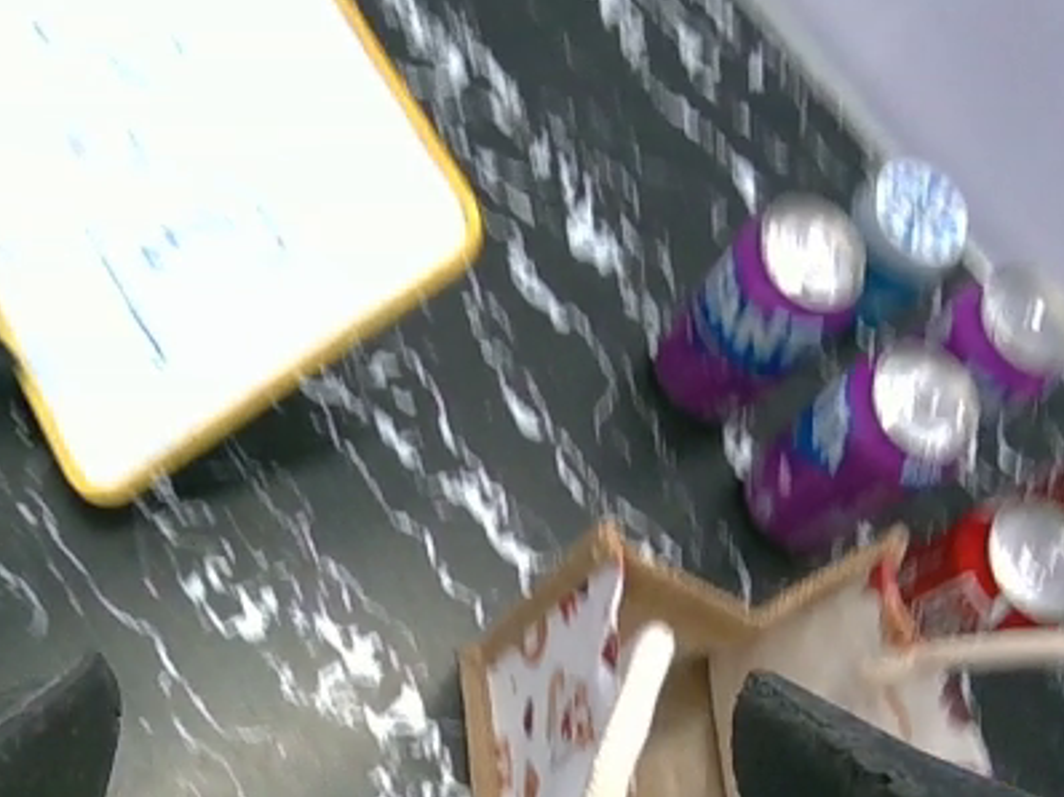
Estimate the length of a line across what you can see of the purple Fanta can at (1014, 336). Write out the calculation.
Real size ~ 6.3 cm
Edges: (964, 284), (1055, 378)
Size in pixels = sqrt((1055 - 964)**2 + (378 - 284)**2) = 131 px
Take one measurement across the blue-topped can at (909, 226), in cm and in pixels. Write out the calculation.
Real size ~ 8.2 cm
Edges: (904, 158), (916, 304)
Size in pixels = sqrt((916 - 904)**2 + (304 - 158)**2) = 146 px
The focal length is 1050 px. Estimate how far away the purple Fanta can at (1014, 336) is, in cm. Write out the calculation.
Depth = focal length * real size / size in pixels = 1050 * 6.3 / 131 = 50.5 cm
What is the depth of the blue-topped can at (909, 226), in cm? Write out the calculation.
Depth = focal length * real size / size in pixels = 1050 * 8.2 / 146 = 59.0 cm
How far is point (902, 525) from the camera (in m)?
0.582
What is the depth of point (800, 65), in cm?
70.7
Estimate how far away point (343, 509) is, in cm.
51.0
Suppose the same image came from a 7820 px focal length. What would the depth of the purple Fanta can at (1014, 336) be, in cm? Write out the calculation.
Depth = focal length * real size / size in pixels = 7820 * 6.3 / 131 = 376.1 cm
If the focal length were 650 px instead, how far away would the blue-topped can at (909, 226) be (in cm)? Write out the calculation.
Depth = focal length * real size / size in pixels = 650 * 8.2 / 146 = 36.5 cm
